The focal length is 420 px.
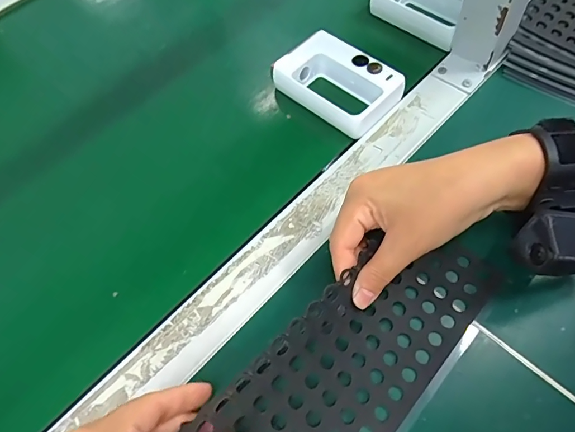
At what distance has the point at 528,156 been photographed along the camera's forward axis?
22.3 centimetres

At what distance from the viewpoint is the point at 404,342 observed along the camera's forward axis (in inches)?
10.02

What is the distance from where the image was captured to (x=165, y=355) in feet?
0.883

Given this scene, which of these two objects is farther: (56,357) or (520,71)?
(56,357)

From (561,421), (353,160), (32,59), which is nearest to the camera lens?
(561,421)

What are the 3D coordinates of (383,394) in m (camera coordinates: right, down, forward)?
(0.058, 0.106, 0.241)

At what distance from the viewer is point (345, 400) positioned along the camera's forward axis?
239mm

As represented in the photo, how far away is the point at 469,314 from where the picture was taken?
25.9 cm

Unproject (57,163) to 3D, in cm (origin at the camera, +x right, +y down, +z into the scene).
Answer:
(-38.0, -8.6, 72.1)

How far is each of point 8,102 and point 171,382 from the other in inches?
24.10

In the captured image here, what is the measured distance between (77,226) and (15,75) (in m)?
0.250

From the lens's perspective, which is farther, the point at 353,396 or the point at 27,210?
the point at 27,210

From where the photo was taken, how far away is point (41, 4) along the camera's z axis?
1.990 ft

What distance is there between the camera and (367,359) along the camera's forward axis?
249mm

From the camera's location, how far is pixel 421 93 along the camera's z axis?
1.157 feet

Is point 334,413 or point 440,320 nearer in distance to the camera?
point 334,413

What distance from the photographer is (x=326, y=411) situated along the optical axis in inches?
9.29

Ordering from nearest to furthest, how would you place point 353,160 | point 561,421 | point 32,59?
1. point 561,421
2. point 353,160
3. point 32,59

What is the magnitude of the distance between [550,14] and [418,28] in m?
0.111

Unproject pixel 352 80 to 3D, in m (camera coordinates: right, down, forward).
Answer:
(0.056, -0.115, 0.355)

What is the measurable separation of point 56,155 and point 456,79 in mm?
642

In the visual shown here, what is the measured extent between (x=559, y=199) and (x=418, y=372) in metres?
0.130

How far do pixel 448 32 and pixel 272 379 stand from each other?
32.2 centimetres
